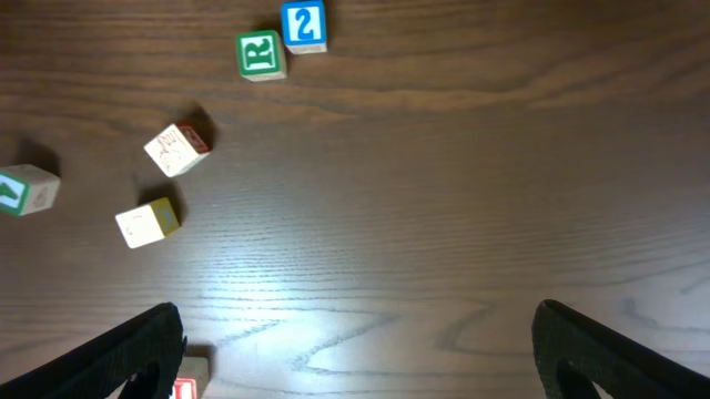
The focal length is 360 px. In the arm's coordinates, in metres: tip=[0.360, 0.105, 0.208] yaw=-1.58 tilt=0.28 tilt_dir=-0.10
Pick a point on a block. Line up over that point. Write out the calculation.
Block: at (28, 183)
Going straight down, the gripper lands at: (346, 200)
Gap right in the picture: about -0.246 m
Gap up in the picture: about 0.019 m
Picture right, in the arm's axes = (cos(yaw), sin(yaw)) = (cos(-1.58), sin(-1.58)) = (-0.009, -1.000)
Picture up, in the arm's axes = (-sin(yaw), cos(yaw)) = (1.000, -0.009)
Move = gap right * picture right + gap up * picture up = -0.246 * (-0.009, -1.000) + 0.019 * (1.000, -0.009) = (0.021, 0.246) m
New position = tip + move = (0.360, 0.105) + (0.021, 0.246) = (0.381, 0.351) m
Length of the move = sqrt(0.021^2 + 0.246^2) = 0.247 m
Already lined up (within 0.02 m)? 0.247 >= 0.02, so no
